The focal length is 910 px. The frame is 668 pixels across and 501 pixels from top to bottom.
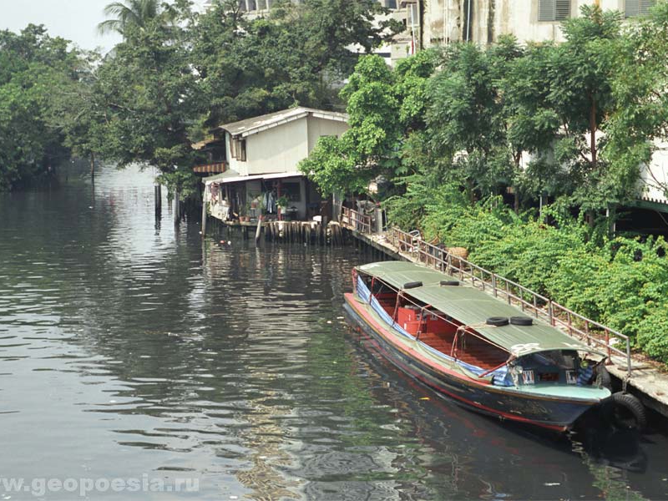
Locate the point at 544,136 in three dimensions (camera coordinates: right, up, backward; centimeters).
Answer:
(796, 430, -3466)

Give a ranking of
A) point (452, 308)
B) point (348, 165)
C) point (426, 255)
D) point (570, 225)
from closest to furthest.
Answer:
point (452, 308), point (570, 225), point (426, 255), point (348, 165)

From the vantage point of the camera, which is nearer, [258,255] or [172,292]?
[172,292]

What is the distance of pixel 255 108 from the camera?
70.0 m

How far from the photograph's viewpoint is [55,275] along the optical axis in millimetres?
45508

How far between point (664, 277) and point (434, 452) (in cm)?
814

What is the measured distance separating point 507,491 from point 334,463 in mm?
4006

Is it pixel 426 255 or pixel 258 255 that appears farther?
pixel 258 255

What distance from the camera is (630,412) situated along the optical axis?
72.9 feet

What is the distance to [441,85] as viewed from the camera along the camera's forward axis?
139 feet

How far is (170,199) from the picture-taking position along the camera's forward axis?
3014 inches

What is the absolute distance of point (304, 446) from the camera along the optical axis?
22.0 meters

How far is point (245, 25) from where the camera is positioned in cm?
7521

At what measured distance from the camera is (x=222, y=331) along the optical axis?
3397 centimetres

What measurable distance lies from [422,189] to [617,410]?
24.7 meters

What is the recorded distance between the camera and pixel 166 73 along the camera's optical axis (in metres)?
67.8

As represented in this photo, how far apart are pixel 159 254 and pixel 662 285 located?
3514 cm

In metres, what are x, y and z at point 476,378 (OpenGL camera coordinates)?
(3.63, -3.27, -23.39)

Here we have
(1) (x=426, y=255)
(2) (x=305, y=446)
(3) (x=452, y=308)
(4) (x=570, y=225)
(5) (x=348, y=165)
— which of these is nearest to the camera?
(2) (x=305, y=446)

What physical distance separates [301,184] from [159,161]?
49.4ft

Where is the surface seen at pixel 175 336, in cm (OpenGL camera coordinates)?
(-578, -312, -3329)

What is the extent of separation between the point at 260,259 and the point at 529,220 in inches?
757

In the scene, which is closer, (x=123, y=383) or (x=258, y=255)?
(x=123, y=383)
